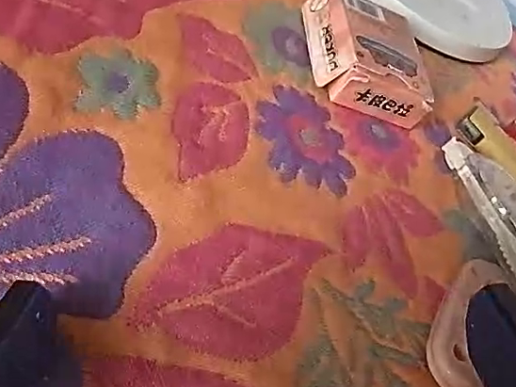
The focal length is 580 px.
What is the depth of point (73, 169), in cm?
14.5
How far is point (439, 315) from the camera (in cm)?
17.5
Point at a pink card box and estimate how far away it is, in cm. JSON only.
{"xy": [365, 57], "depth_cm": 21.4}
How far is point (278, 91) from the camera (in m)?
0.208
